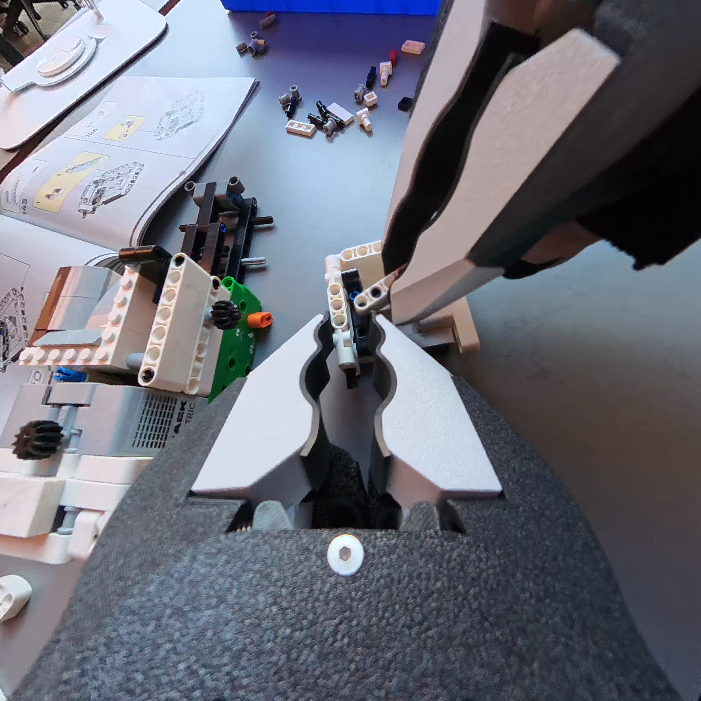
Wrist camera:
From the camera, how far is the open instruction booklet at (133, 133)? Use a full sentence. The z-distance from the camera to the open instruction booklet at (133, 133) is 265 mm.
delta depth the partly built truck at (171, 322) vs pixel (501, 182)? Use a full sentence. From the camera, the partly built truck at (171, 322) is more distant than pixel (501, 182) by 45 mm.
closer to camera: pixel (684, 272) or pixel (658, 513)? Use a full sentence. In this photo, of pixel (684, 272) and pixel (658, 513), the one closer to the camera is pixel (658, 513).
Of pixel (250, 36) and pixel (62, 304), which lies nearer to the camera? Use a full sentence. Between pixel (250, 36) and pixel (62, 304), the one that comes first in depth is pixel (62, 304).
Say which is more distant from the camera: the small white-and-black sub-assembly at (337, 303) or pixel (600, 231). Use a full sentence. Between the small white-and-black sub-assembly at (337, 303) and pixel (600, 231), the more distant from the lens is the small white-and-black sub-assembly at (337, 303).
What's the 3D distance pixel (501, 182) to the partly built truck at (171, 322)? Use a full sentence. From pixel (501, 182) to the partly built truck at (171, 322) it is 116 mm.
